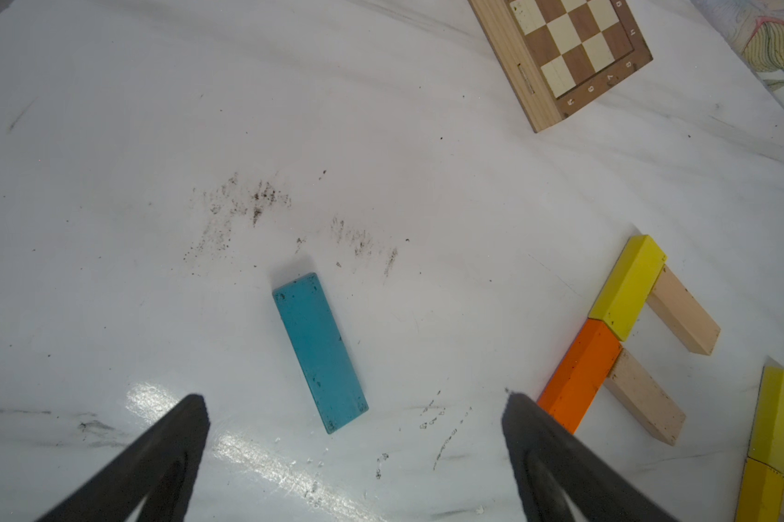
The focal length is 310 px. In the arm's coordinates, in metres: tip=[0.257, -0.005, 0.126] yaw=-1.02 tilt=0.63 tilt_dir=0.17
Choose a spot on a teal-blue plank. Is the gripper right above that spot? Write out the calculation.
Teal-blue plank: pixel (301, 301)
Where the gripper would land: (313, 343)
Error right in the picture ≈ -0.008 m
Error up in the picture ≈ 0.025 m
Picture right, in the arm's axes = (cos(yaw), sin(yaw)) = (cos(-1.02), sin(-1.02)) = (0.523, -0.852)
Picture up, in the arm's axes = (-sin(yaw), cos(yaw)) = (0.852, 0.523)
Move = error right * picture right + error up * picture up = -0.008 * (0.523, -0.852) + 0.025 * (0.852, 0.523) = (0.017, 0.020) m
Goal = tip + move = (0.257, -0.005) + (0.017, 0.020) = (0.274, 0.015) m
Distance to move = sqrt(0.017^2 + 0.020^2) = 0.026 m
Lined up (within 0.02 m)? 0.026 >= 0.02, so no
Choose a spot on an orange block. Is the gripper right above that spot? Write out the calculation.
Orange block: pixel (581, 372)
Where the gripper would land: (313, 343)
Error right in the picture ≈ 0.210 m
Error up in the picture ≈ -0.032 m
Picture right, in the arm's axes = (cos(yaw), sin(yaw)) = (cos(-1.02), sin(-1.02)) = (0.523, -0.852)
Picture up, in the arm's axes = (-sin(yaw), cos(yaw)) = (0.852, 0.523)
Move = error right * picture right + error up * picture up = 0.210 * (0.523, -0.852) + (-0.032) * (0.852, 0.523) = (0.083, -0.196) m
Goal = tip + move = (0.257, -0.005) + (0.083, -0.196) = (0.340, -0.201) m
Distance to move = sqrt(0.083^2 + (-0.196)^2) = 0.213 m
Lined up (within 0.02 m)? 0.213 >= 0.02, so no
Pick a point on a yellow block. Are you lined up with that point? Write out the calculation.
Yellow block: pixel (625, 291)
Where the gripper would land: (313, 343)
Error right in the picture ≈ 0.262 m
Error up in the picture ≈ 0.026 m
Picture right, in the arm's axes = (cos(yaw), sin(yaw)) = (cos(-1.02), sin(-1.02)) = (0.523, -0.852)
Picture up, in the arm's axes = (-sin(yaw), cos(yaw)) = (0.852, 0.523)
Move = error right * picture right + error up * picture up = 0.262 * (0.523, -0.852) + 0.026 * (0.852, 0.523) = (0.159, -0.210) m
Goal = tip + move = (0.257, -0.005) + (0.159, -0.210) = (0.416, -0.215) m
Distance to move = sqrt(0.159^2 + (-0.210)^2) = 0.263 m
Lined up (within 0.02 m)? 0.263 >= 0.02, so no
